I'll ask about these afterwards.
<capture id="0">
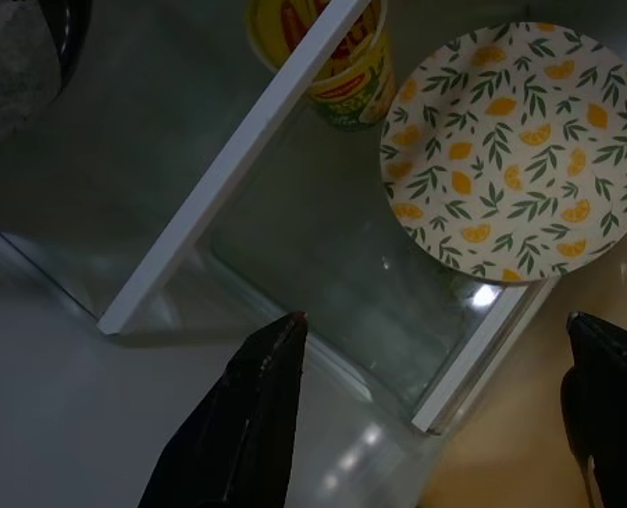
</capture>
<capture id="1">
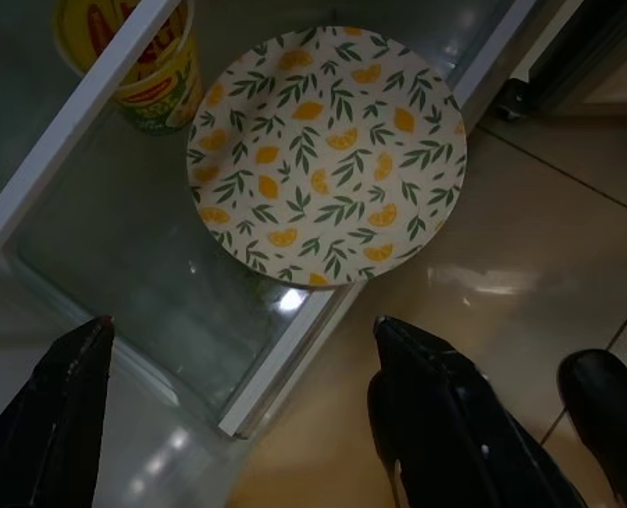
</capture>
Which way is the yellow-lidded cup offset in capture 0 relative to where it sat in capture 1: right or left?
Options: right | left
right
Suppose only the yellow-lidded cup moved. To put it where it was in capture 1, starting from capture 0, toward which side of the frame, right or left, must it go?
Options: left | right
left
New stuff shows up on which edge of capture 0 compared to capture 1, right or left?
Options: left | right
left
